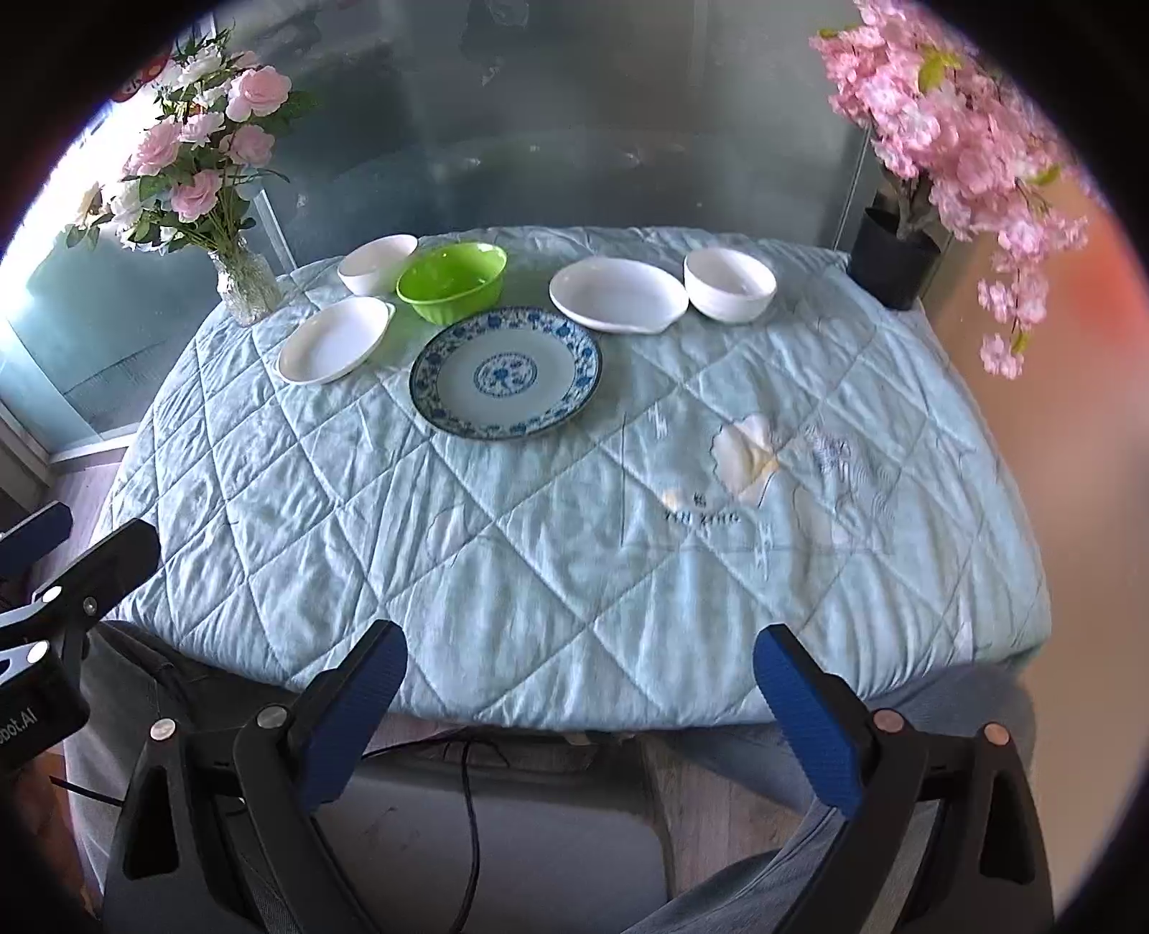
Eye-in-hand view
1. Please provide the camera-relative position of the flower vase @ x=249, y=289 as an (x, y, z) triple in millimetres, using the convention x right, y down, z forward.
[-494, -311, 474]
